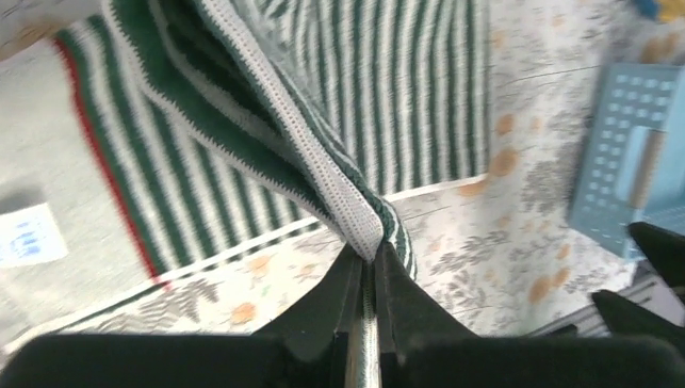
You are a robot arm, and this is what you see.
**point [153, 204] or point [491, 318] nearer to camera
Tell me briefly.**
For point [153, 204] versus point [491, 318], closer to the camera is point [153, 204].

**What depth does the camera see point [338, 9] at? Tell me briefly.**
Point [338, 9] sits 30 centimetres from the camera.

**How far is point [640, 231] to point [153, 204]? Tell me briefly.**
Measured point to point, point [640, 231] and point [153, 204] are 31 centimetres apart.

**For this image, determine the depth of point [619, 196]. Tell me briefly.**
The estimated depth of point [619, 196] from the camera is 47 centimetres.

**distance from camera to point [338, 298]? Tell me briefly.**
Point [338, 298] is at a depth of 9 centimetres.

**Is point [397, 198] located more distant from the camera compared to point [640, 231]?**
yes

